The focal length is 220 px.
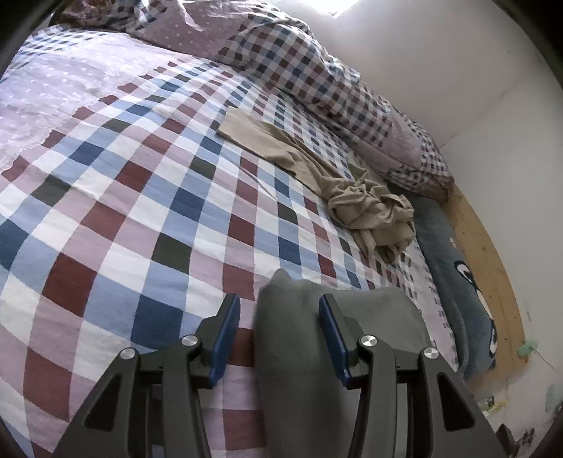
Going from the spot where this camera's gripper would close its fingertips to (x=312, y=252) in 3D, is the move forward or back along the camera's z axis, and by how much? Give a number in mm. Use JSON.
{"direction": "forward", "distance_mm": 93}

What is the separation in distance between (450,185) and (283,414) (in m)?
1.313

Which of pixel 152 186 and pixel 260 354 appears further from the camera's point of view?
pixel 152 186

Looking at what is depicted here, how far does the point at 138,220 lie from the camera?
0.382 ft

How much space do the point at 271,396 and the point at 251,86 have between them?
536mm

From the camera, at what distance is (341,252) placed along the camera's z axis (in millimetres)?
263

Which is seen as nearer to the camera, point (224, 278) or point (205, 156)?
point (224, 278)

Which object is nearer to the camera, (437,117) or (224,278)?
(224,278)

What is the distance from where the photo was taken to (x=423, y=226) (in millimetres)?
858

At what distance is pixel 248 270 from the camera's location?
6.22 inches

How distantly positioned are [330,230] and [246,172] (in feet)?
0.423

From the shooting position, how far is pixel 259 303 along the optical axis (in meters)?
0.132

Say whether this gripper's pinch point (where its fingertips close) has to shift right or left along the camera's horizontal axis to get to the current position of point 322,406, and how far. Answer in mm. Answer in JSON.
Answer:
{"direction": "right", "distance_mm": 25}

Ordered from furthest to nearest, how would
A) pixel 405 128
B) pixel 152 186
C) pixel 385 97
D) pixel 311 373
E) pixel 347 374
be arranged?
1. pixel 385 97
2. pixel 405 128
3. pixel 152 186
4. pixel 311 373
5. pixel 347 374

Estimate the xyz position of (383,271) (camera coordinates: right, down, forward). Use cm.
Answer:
(18.3, 4.5, 34.1)

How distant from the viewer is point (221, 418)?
0.260 ft

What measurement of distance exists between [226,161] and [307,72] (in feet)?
1.703

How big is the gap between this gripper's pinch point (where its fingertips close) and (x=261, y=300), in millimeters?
10

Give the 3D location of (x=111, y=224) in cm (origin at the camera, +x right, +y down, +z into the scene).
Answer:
(-9.9, -1.2, 10.0)

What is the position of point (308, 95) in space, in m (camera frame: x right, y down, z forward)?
(0.093, -0.453, 0.542)

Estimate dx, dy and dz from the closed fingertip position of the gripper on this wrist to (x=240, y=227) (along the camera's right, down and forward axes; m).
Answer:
(-0.030, -0.049, 0.046)

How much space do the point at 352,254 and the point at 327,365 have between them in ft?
0.652

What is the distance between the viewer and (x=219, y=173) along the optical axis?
19.5cm

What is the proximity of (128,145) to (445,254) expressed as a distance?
3.450ft

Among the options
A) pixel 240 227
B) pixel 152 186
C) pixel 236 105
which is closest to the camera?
pixel 152 186

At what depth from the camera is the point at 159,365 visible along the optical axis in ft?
0.205

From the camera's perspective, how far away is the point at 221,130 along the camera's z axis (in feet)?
0.774
